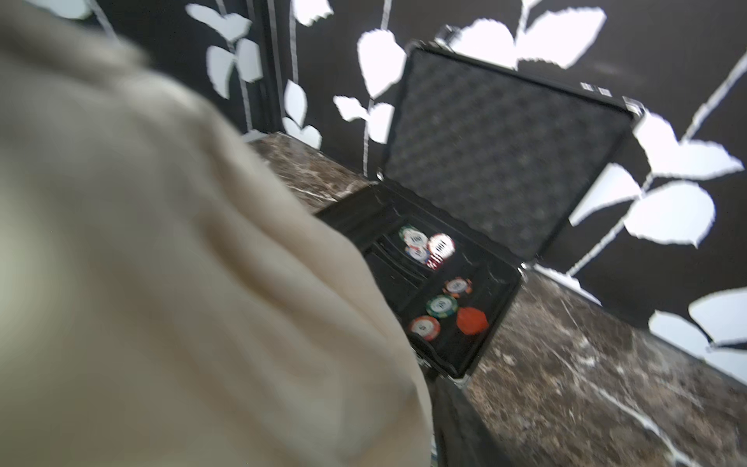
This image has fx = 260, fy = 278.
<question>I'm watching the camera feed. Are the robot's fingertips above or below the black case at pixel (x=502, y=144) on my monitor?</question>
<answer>below</answer>
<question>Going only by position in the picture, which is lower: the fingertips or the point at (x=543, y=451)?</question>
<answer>the point at (x=543, y=451)</answer>
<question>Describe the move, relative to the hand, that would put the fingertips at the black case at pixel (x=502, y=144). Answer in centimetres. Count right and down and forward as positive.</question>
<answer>(+17.6, -3.8, +31.0)</answer>
